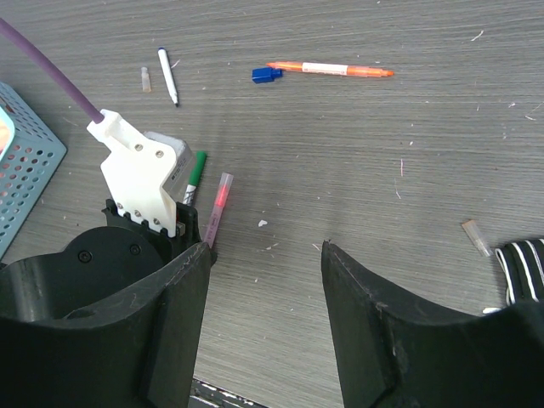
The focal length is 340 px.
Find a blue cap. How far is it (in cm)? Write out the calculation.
Position in the image: (267, 74)
Edge pixels: (252, 75), (281, 75)
Apparent size = 281 - 252 = 29 px
Actual size ≈ 3.3 cm
Depth = focal length * actual size / apparent size = 340 * 3.3 / 29 = 38.7 cm
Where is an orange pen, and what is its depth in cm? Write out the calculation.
Position in the image: (297, 67)
Edge pixels: (267, 64), (393, 73)
Apparent size = sqrt((393 - 267)^2 + (73 - 64)^2) = 126 px
Actual size ≈ 13.7 cm
Depth = focal length * actual size / apparent size = 340 * 13.7 / 126 = 37.0 cm
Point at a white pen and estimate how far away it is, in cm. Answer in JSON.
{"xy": [163, 57], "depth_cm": 42.9}
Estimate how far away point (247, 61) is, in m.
0.39
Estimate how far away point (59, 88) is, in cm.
51.0
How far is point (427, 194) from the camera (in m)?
0.31
